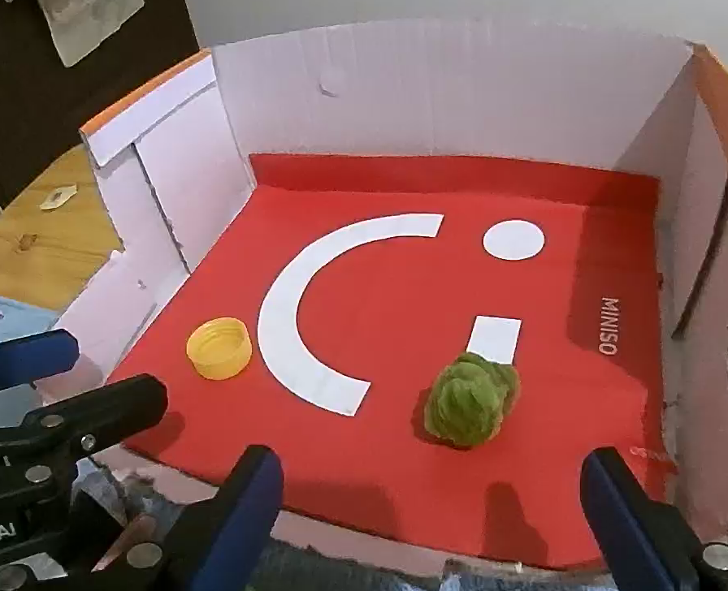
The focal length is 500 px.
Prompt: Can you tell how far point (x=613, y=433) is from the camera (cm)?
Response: 16 cm

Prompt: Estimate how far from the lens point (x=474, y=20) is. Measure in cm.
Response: 22 cm

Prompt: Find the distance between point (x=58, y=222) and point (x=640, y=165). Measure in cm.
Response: 47 cm

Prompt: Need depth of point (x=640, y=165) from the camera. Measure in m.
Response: 0.23 m

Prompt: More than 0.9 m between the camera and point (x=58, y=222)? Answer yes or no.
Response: no

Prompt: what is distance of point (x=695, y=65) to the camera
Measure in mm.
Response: 177 mm

